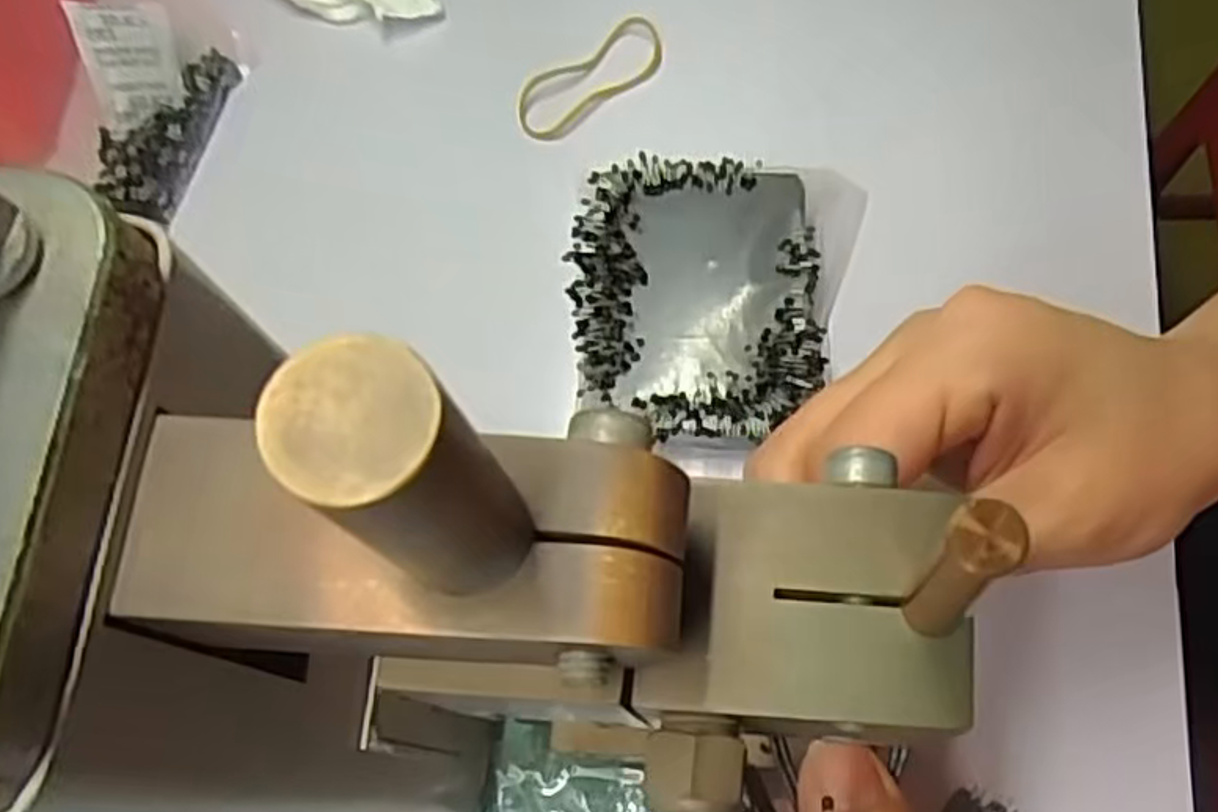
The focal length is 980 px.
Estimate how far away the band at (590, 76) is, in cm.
32.6
